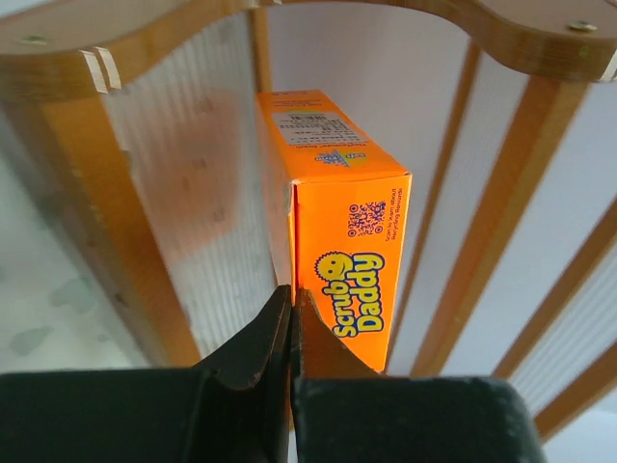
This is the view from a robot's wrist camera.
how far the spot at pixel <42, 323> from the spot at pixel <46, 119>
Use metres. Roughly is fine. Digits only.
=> 0.07
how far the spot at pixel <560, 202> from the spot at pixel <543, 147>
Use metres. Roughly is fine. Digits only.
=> 0.26
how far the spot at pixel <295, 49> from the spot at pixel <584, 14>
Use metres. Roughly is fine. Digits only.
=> 0.21
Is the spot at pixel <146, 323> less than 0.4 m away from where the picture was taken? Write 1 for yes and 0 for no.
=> 1
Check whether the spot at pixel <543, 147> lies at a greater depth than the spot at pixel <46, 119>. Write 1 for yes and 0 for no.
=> 1
